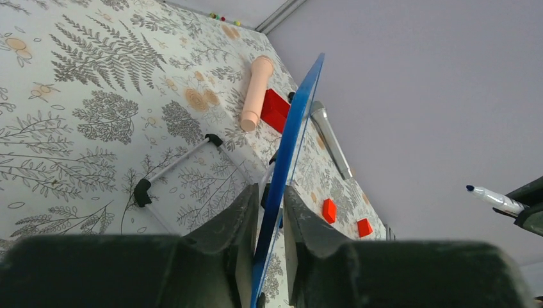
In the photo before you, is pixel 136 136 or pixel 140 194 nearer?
pixel 140 194

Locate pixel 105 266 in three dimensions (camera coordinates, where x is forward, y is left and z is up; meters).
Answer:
(0.032, 0.019, -0.013)

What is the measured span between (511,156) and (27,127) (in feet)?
3.152

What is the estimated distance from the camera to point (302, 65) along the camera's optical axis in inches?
32.86

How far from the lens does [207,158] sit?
0.346 metres

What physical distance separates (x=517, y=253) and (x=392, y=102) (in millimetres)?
556

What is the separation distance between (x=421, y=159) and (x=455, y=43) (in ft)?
1.026

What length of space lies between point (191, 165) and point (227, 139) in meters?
0.097

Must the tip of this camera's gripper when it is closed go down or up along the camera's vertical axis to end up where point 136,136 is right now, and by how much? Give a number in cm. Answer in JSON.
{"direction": "up", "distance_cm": 3.9}

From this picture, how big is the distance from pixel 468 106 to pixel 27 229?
0.884 m

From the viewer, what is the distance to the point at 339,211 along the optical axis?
61.5 cm

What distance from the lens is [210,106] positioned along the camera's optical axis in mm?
407

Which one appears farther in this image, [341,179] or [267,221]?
[341,179]

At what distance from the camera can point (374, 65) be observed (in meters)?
0.768

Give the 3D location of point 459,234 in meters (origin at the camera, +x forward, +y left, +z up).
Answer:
(0.820, -0.561, -0.233)

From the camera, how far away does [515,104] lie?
683 mm

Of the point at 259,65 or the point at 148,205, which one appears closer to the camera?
the point at 148,205

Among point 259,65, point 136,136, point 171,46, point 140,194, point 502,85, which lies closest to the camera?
point 140,194

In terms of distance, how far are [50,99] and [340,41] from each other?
2.390 feet

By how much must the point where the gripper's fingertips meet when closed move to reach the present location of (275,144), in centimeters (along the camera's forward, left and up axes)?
(37.3, -0.6, 4.3)

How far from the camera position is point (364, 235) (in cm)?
63.8

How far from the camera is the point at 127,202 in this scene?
0.234 m

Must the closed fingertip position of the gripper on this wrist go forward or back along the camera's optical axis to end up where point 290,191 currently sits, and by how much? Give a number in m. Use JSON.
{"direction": "back", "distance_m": 0.021}

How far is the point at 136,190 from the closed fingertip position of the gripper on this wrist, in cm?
15.4

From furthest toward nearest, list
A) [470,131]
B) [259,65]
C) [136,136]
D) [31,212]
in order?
[470,131] > [259,65] > [136,136] > [31,212]

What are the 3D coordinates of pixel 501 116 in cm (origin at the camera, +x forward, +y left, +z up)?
(70.0, -58.7, 10.4)

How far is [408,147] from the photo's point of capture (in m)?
0.798
